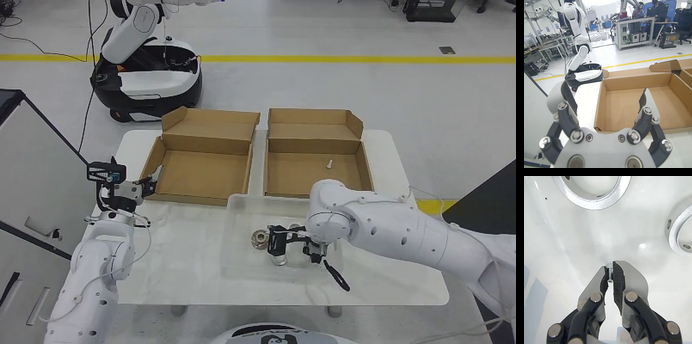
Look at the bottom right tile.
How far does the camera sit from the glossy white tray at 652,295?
Looks like 0.164 m.
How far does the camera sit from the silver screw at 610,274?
Looks like 0.127 m.
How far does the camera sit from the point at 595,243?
Looks like 0.118 m.
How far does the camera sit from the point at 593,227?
Looks like 0.107 m.
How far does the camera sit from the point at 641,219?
Looks like 0.096 m.
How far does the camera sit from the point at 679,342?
Looks like 0.056 m.
